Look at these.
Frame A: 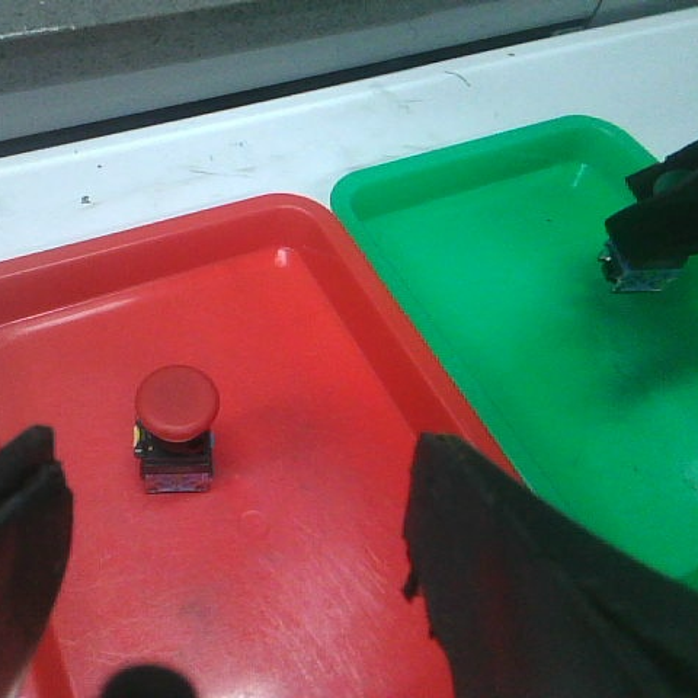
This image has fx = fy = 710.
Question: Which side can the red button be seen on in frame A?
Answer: left

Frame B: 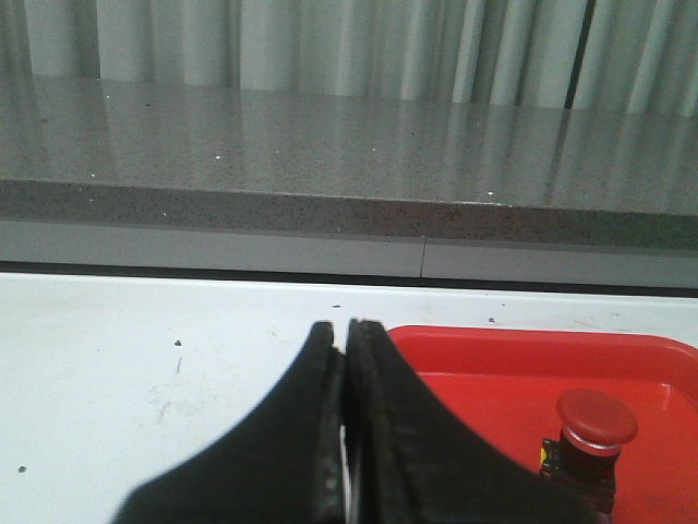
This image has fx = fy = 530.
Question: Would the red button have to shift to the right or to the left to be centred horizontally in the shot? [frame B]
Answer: left

